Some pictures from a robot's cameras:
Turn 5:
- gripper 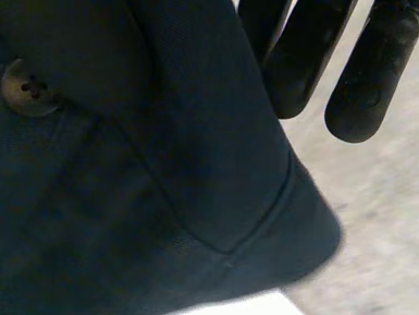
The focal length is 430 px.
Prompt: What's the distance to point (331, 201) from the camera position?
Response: 58.3 centimetres

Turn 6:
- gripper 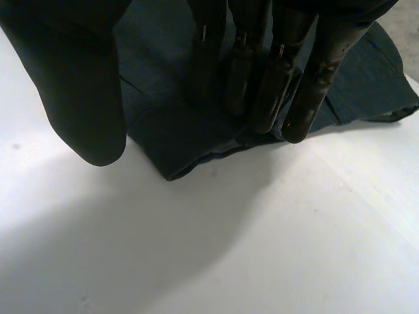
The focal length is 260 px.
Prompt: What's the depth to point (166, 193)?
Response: 13.2 centimetres

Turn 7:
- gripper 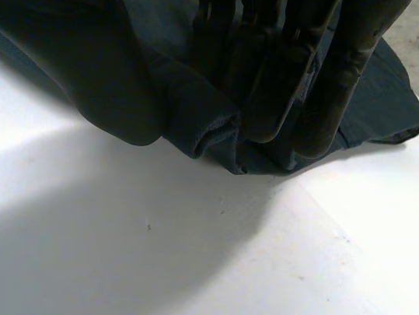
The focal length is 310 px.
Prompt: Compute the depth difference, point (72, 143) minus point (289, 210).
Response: -3.5 centimetres

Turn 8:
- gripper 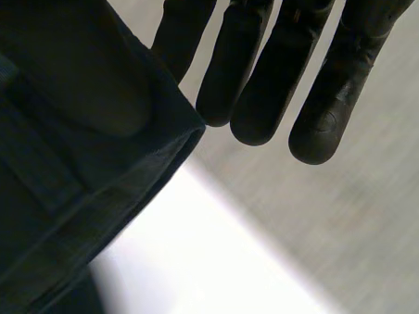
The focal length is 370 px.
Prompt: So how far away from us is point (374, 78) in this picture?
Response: 53.6 centimetres

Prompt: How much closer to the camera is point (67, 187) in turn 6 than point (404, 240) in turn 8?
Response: 44.5 centimetres

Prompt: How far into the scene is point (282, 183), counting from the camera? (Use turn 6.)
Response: 17.1 centimetres

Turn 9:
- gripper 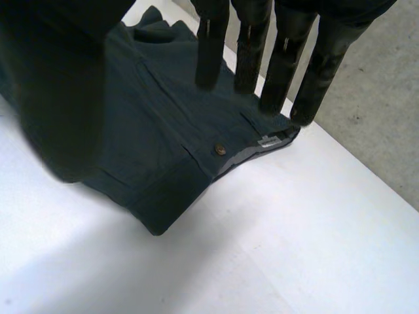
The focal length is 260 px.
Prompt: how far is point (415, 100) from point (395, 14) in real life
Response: 19.4 centimetres

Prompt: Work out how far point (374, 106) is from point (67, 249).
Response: 69.7 centimetres

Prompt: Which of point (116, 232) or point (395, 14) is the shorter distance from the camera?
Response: point (116, 232)

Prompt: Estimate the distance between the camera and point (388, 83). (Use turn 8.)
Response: 53.2 centimetres

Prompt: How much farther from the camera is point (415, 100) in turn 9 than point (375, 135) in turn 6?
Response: 29.4 centimetres

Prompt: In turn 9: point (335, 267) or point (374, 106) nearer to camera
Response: point (335, 267)

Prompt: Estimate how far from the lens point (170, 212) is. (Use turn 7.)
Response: 12.9 centimetres

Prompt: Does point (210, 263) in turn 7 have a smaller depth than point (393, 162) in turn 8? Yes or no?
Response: yes

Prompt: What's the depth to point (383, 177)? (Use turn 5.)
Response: 55.0 centimetres

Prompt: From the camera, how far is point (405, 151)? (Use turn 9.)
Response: 60.5 centimetres

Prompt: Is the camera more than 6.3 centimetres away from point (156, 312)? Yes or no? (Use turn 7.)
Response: yes

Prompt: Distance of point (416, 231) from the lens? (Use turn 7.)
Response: 21.7 centimetres

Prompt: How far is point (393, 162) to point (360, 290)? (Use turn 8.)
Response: 21.5 centimetres

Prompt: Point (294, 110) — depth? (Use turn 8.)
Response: 58.3 centimetres

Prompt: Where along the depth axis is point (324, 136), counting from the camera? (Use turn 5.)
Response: 58.8 centimetres

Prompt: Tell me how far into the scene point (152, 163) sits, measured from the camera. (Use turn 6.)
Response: 13.8 centimetres

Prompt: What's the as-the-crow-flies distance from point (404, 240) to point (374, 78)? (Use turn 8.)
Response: 25.1 centimetres

